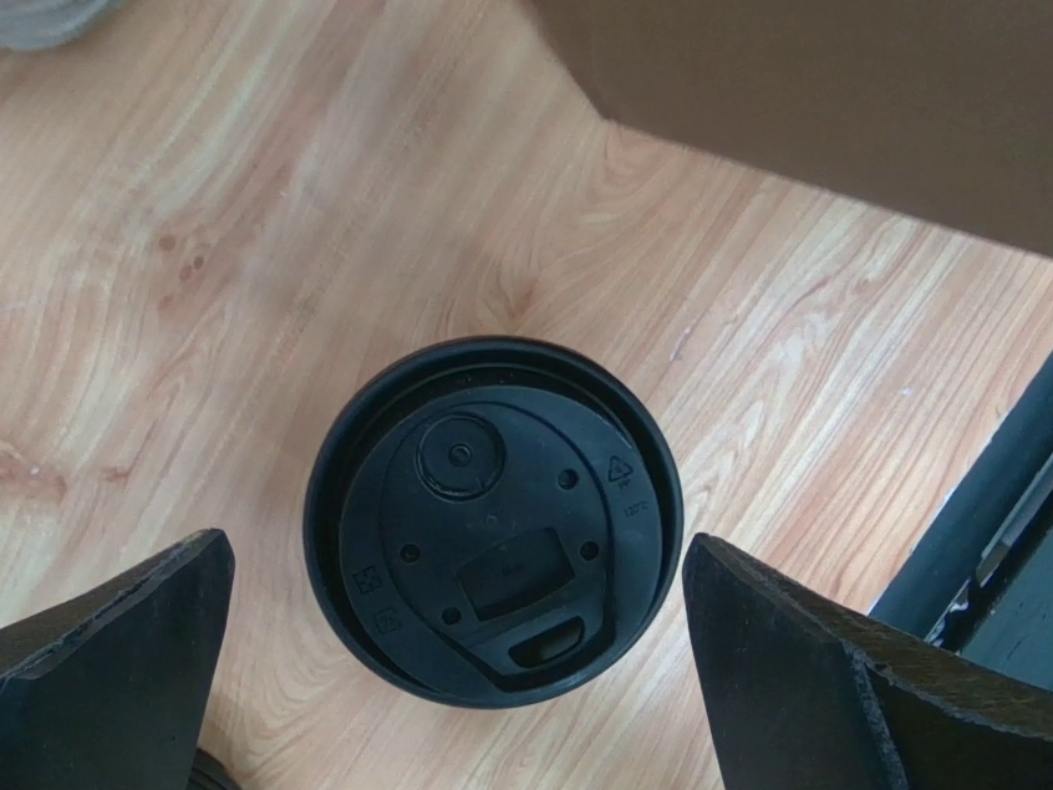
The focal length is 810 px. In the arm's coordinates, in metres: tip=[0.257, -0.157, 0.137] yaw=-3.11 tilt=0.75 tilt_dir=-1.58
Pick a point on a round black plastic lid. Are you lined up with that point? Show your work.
Round black plastic lid: pixel (492, 489)
Where the gripper would land, going straight down: (454, 529)
Gap right in the picture ≈ 0.008 m
Gap up in the picture ≈ 0.009 m
Picture right, in the arm's axes = (cos(yaw), sin(yaw)) = (cos(-3.11), sin(-3.11)) = (-1.000, -0.032)
Picture up, in the arm's axes = (-sin(yaw), cos(yaw)) = (0.032, -1.000)
Move = gap right * picture right + gap up * picture up = 0.008 * (-1.000, -0.032) + 0.009 * (0.032, -1.000) = (-0.008, -0.009) m
Target = tip + move = (0.257, -0.157) + (-0.008, -0.009) = (0.249, -0.166) m
Length of the move = sqrt((-0.008)^2 + (-0.009)^2) = 0.012 m
Lined up (within 0.02 m)? 0.012 < 0.02, so yes
